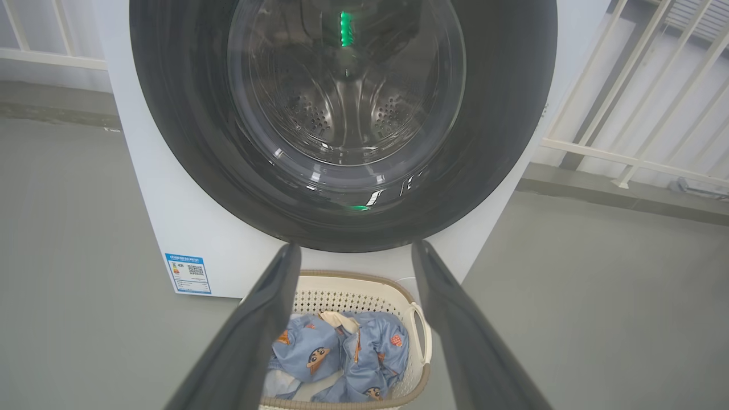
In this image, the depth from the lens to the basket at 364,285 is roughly 21.7 in.
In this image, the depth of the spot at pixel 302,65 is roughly 14.9 in.
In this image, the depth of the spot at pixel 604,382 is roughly 22.6 in.
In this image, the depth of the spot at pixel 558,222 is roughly 43.2 in.
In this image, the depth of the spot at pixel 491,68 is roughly 13.3 in.
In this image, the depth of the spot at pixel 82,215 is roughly 28.3 in.
